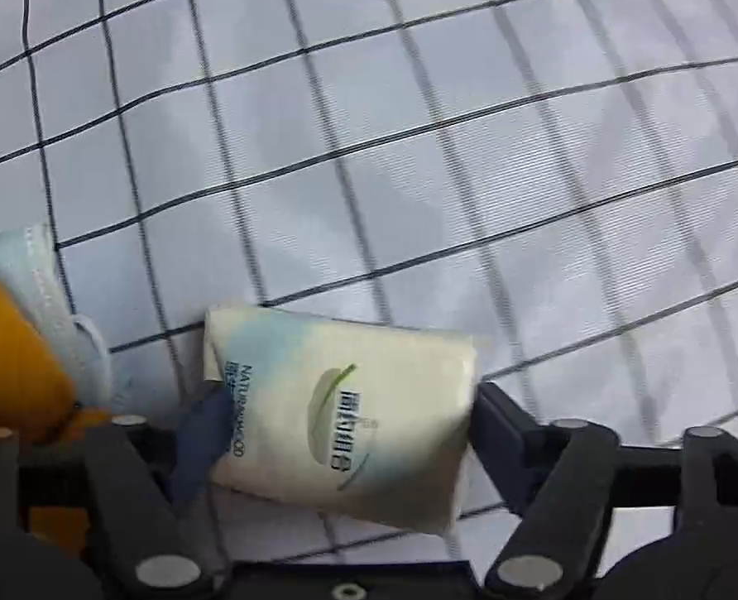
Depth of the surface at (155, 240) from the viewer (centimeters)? 17.6 centimeters
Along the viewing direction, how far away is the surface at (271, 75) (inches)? 7.1 inches
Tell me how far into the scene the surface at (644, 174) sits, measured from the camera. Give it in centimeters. 17.0 centimeters
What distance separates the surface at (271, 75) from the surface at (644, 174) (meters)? 0.118 meters
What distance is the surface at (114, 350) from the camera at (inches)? 6.9 inches
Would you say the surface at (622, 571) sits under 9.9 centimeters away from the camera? yep
